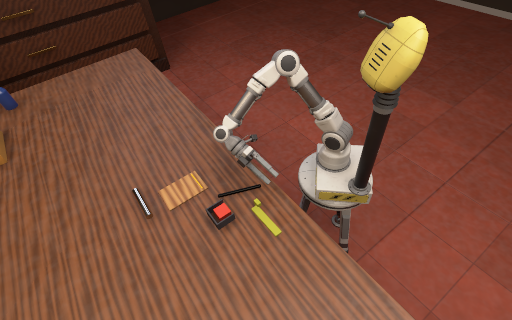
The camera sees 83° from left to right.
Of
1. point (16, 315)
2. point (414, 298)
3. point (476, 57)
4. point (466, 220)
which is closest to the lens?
point (16, 315)

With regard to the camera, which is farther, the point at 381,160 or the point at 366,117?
the point at 366,117

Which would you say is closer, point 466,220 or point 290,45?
point 466,220

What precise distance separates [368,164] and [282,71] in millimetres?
448

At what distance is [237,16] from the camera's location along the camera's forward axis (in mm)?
4355

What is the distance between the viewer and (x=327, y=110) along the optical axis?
1.087 m

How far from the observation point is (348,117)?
103.51 inches

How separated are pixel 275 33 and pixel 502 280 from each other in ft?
11.329

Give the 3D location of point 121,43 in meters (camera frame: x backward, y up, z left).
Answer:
(-3.038, 1.221, 1.410)

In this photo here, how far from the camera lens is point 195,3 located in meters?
4.651

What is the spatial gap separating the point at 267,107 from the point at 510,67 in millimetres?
2504

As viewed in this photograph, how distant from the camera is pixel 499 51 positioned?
3.146 m

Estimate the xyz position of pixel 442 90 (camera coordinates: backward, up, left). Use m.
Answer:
(-2.778, 0.666, -1.787)

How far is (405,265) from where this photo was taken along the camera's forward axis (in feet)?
5.616

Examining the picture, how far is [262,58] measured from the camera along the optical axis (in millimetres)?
3461

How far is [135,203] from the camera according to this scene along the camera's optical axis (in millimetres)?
1184

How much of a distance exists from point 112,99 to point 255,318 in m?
1.452

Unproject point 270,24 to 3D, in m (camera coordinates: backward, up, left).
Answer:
(-4.074, 1.904, -0.204)

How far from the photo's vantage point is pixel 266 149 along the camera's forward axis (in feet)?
8.017

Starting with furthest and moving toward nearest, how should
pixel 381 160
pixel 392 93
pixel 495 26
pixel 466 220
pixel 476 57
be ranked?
pixel 495 26, pixel 476 57, pixel 381 160, pixel 466 220, pixel 392 93

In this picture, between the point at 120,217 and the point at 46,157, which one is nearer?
the point at 120,217

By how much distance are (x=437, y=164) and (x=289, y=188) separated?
3.731 feet

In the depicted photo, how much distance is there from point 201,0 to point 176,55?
159.8 cm
